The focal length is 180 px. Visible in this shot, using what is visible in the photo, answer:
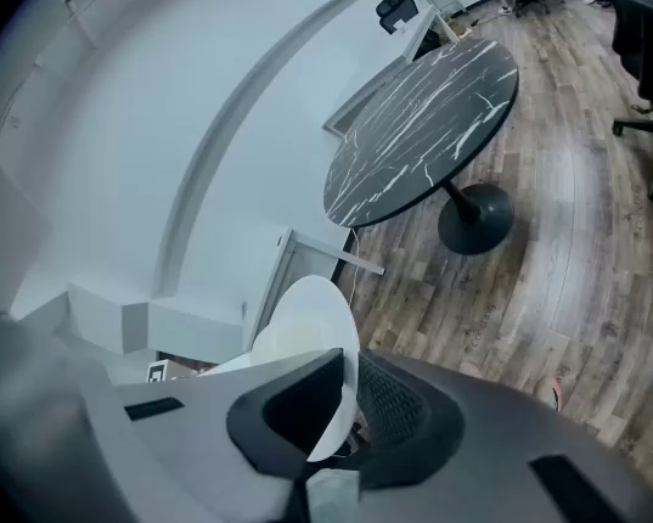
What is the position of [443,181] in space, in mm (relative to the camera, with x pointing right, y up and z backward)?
(200, 139, -263)

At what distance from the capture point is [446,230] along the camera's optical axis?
0.933m

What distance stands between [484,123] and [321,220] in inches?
57.68

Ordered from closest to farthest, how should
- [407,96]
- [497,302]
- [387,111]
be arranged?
1. [407,96]
2. [387,111]
3. [497,302]

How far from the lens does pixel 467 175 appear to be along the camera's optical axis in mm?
878

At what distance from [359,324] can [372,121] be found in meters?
1.337

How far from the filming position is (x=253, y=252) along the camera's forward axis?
1.443 meters

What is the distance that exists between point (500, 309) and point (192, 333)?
1.980 meters

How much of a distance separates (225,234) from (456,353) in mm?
1653

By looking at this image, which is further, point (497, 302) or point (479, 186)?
point (479, 186)

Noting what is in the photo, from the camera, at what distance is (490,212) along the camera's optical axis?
70.5 centimetres

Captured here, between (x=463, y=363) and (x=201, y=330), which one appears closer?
(x=463, y=363)

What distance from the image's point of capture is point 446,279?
874 millimetres

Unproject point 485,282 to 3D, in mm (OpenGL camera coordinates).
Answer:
(751, -111, -682)

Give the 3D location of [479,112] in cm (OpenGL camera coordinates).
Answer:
(27.4, 27.8, -20.7)

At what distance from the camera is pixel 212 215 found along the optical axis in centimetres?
125.7

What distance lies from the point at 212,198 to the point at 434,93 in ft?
4.731

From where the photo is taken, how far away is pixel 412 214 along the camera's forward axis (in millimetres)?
1226

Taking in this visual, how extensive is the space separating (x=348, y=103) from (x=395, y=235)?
102.2 centimetres

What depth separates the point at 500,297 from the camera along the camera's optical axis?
1.985ft

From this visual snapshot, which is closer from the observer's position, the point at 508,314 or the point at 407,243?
the point at 508,314

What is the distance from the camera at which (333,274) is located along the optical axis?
1843 mm

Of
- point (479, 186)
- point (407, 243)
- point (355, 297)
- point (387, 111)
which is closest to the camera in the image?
point (387, 111)
